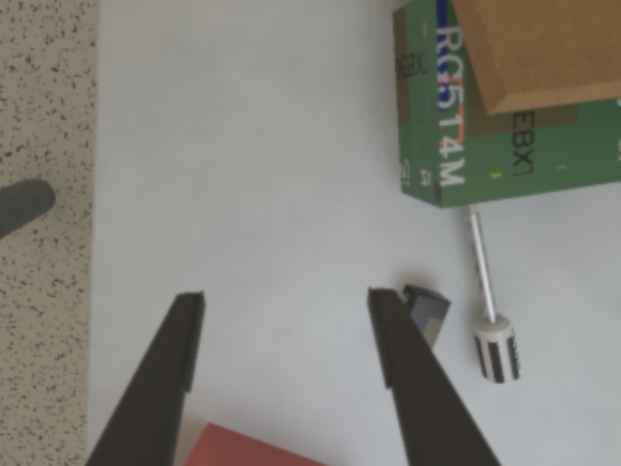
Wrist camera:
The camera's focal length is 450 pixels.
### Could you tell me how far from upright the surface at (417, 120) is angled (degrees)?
0°

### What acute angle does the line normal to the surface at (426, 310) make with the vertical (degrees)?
0°

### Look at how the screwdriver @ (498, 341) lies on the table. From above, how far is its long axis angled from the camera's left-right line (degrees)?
74°

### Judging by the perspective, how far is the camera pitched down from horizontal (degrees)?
71°

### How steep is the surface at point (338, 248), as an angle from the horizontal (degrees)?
0°

